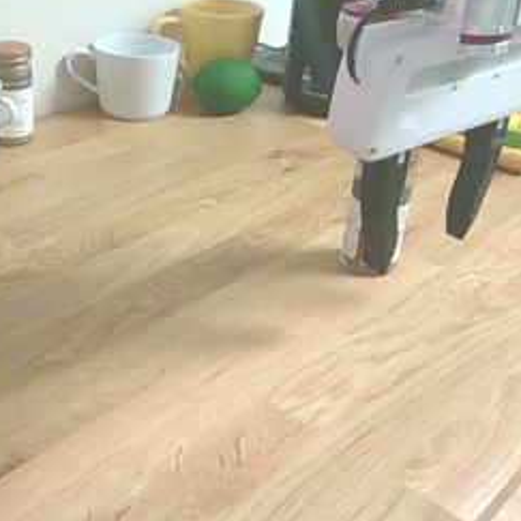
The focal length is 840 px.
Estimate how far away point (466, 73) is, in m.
0.54
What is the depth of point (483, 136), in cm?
59.5
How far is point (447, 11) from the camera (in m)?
0.50
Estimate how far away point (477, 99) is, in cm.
55.3
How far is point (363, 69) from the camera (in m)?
0.49
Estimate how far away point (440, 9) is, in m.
0.50
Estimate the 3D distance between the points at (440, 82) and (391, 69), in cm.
5.2
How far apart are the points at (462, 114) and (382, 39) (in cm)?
10.1
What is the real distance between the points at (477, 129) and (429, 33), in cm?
13.0
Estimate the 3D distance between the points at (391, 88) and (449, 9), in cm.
6.0
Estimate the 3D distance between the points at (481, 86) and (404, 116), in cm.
7.4
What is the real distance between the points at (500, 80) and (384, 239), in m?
0.13
